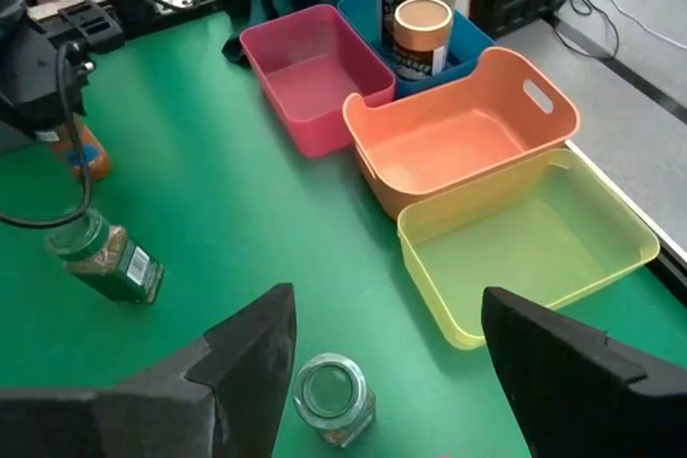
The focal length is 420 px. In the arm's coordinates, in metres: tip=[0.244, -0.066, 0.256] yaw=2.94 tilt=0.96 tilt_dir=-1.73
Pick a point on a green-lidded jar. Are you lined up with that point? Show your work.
Green-lidded jar: at (107, 260)
Spot straight below the gripper: (386, 443)
Offset right in the image ≈ -0.220 m
Offset up in the image ≈ 0.122 m
Image right, in the arm's axes = (cos(yaw), sin(yaw)) = (cos(2.94), sin(2.94)) = (-0.980, 0.200)
Image up, in the arm's axes = (-sin(yaw), cos(yaw)) = (-0.200, -0.980)
Move = offset right × image right + offset up × image up = -0.220 × (-0.980, 0.200) + 0.122 × (-0.200, -0.980) = (0.191, -0.164) m
New position = tip + move = (0.244, -0.066) + (0.191, -0.164) = (0.435, -0.230) m
Distance to move = √(0.191² + (-0.164)²) = 0.252 m
Lined up (within 0.02 m)? 0.252 ≥ 0.02, so no
